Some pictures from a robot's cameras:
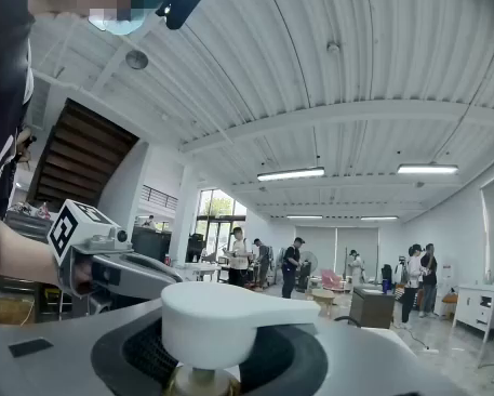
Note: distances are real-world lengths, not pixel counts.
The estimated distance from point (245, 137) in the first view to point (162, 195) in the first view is 6.0 m.
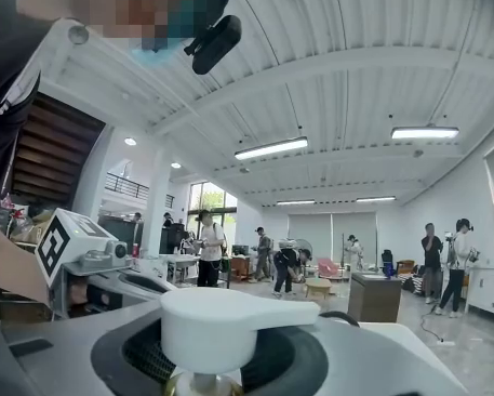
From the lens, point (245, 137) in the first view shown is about 2.2 m away.
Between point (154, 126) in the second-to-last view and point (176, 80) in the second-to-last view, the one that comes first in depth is point (176, 80) in the second-to-last view.
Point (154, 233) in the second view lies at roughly 2.2 m from the camera.
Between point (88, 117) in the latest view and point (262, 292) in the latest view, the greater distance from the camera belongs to point (262, 292) in the latest view.
